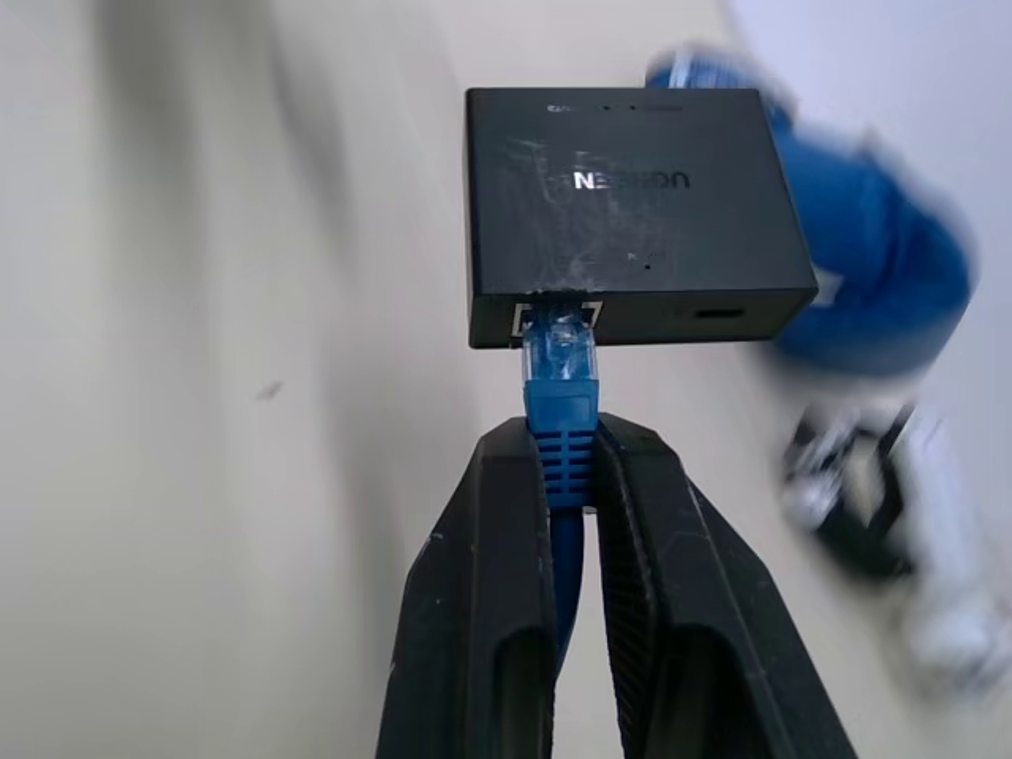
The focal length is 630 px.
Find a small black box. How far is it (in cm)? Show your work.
Pixel: (638, 204)
Edges: (468, 218), (793, 213)
Apparent size = √((793 − 468)² + (218 − 213)²) = 325 px
Real size ≈ 5.2 cm
Distance = focal length × real size ÷ apparent size = 630 × 5.2 ÷ 325 = 10.1 cm
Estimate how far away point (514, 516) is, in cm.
6.9
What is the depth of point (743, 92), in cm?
11.0
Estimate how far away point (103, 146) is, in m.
0.197
